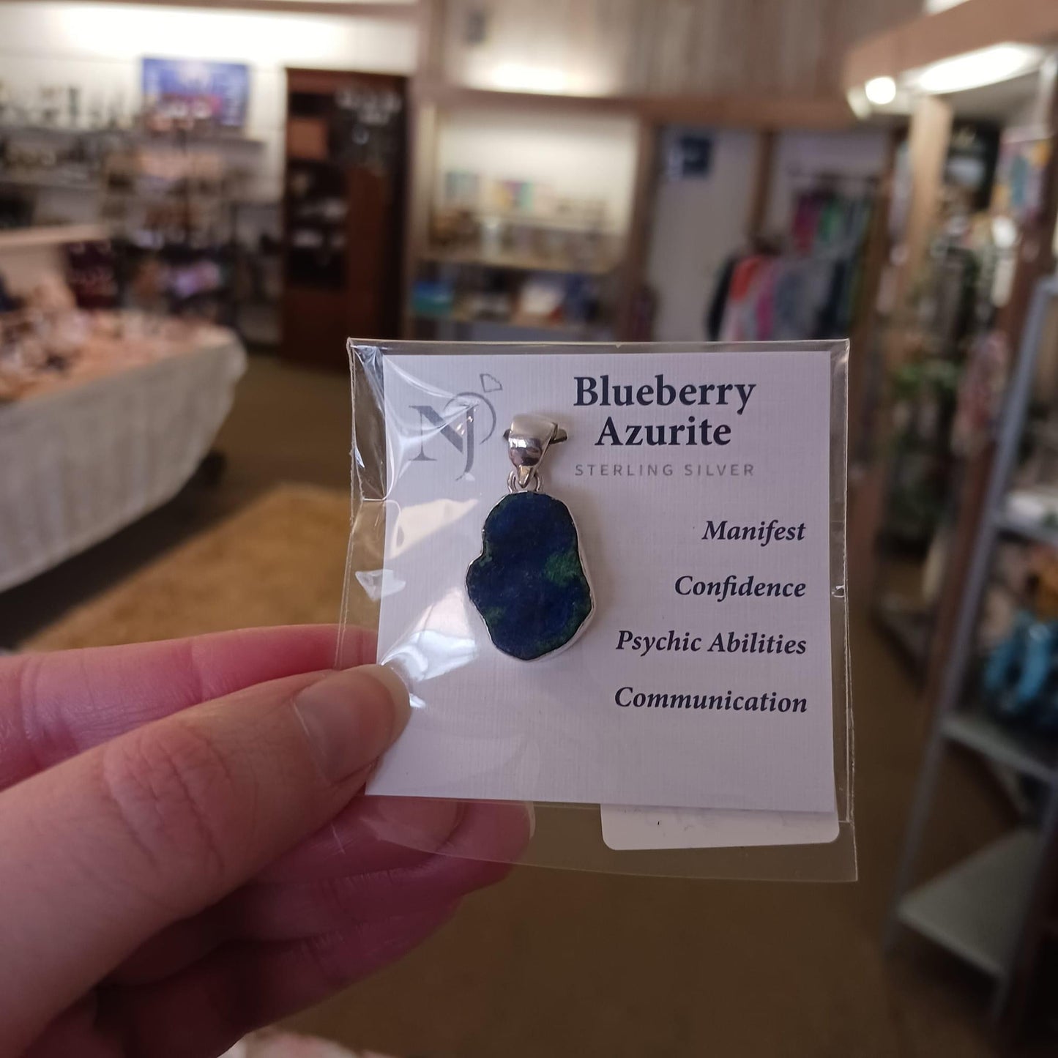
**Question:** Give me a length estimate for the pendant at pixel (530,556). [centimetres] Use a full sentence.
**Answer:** Along its longest axis, the pendant at pixel (530,556) measures 3.7 cm.

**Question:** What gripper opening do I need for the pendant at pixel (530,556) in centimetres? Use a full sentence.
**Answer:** Width-wise, the pendant at pixel (530,556) comes in at 1.6 cm.

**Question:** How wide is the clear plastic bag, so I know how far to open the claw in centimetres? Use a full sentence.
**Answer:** The clear plastic bag has a width of 8.4 cm.

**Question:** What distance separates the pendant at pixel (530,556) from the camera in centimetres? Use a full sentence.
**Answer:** The pendant at pixel (530,556) lies at roughly 18.8 cm from the camera.

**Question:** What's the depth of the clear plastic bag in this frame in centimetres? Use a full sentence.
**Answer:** The z-distance from the camera to the clear plastic bag is 19.1 cm.

